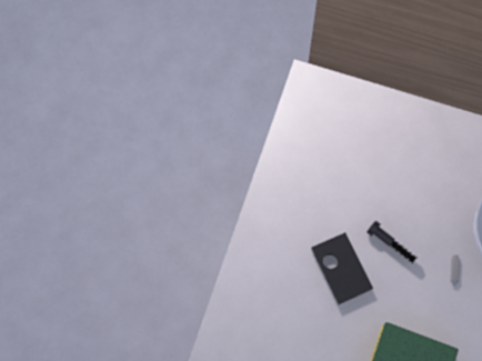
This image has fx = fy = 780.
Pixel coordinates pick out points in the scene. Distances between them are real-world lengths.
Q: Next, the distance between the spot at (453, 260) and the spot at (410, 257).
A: 6.9cm
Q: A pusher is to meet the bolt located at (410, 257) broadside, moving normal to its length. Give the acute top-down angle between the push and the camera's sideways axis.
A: 47°
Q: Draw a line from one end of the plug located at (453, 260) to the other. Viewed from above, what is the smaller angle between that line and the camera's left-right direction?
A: 83°
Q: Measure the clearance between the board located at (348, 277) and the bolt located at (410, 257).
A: 2.9cm
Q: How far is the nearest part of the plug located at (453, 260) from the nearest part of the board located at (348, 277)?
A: 11.9cm
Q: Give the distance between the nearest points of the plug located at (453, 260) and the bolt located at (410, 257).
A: 5.3cm
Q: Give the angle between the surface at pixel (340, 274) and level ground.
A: 0°
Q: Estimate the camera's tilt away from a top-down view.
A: 20°
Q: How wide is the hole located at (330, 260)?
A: 2.3cm
